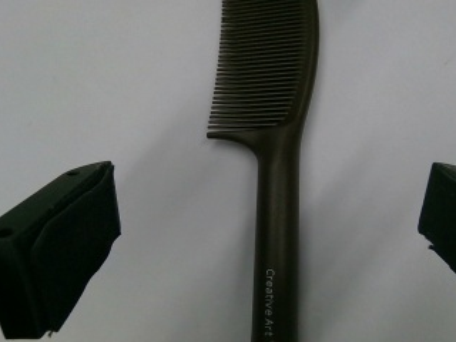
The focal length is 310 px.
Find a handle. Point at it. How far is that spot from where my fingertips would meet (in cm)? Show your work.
Where the fingertips would meet: at (275, 176), depth ≈ 11.2 cm
Handle: at (275, 260), depth ≈ 12.5 cm
Ahead = object depth - fingertip depth = 12.5 - 11.2 = 1.3 cm
Right of the fingertips ≈ 0.1 cm
Down from the fingertips ≈ 3.4 cm
Total distance = sqrt(ahead^2 + right^2 + down^2) = sqrt(1.3^2 + 0.1^2 + 3.4^2) = 3.6 cm
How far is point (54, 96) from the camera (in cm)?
17.6
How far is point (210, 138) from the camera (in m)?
0.157
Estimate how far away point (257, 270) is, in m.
0.126
